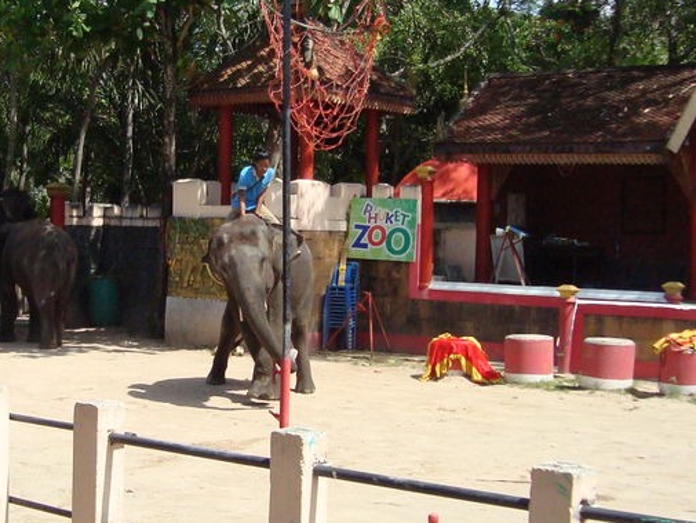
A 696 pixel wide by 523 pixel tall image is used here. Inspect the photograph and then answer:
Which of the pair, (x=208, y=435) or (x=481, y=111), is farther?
(x=481, y=111)

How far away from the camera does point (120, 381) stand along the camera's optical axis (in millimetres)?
14053

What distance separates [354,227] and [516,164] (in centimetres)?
593

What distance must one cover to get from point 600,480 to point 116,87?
16706 millimetres

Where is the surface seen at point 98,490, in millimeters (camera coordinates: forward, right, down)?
(5484, -1132, 1042)

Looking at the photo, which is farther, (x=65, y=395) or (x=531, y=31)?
(x=531, y=31)

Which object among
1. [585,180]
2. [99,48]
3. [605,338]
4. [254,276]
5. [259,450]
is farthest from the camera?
[585,180]

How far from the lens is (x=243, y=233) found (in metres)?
12.6

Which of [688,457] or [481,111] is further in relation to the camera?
[481,111]

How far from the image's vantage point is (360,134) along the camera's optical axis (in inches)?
980

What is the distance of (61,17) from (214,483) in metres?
9.78

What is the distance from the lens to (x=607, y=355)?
14248 millimetres

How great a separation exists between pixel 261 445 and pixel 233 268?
2259 mm

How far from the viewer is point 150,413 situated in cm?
1188

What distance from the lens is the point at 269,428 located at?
1135 centimetres

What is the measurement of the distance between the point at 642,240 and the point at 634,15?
589 cm

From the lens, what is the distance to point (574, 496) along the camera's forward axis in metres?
4.16

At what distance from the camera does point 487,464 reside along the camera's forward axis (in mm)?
9958

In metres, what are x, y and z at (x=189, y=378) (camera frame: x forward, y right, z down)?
(14.35, -1.87, 1.39)

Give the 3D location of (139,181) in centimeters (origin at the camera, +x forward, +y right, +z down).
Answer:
(2527, -435, -167)

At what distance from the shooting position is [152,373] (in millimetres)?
14787

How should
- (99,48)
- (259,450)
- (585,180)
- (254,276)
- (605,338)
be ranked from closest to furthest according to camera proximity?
(259,450) → (254,276) → (605,338) → (99,48) → (585,180)

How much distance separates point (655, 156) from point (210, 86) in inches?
266
